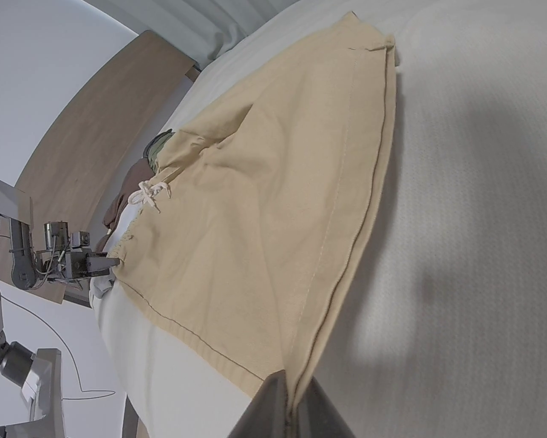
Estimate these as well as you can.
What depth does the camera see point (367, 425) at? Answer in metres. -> It's about 0.063 metres away.
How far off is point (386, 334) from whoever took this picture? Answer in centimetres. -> Depth: 7.9 centimetres.
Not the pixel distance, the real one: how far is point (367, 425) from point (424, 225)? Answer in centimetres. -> approx 9.4 centimetres
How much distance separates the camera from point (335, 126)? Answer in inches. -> Around 5.0 inches.
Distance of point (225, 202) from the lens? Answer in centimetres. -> The depth is 19.6 centimetres.
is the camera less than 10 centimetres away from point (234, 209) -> Nope
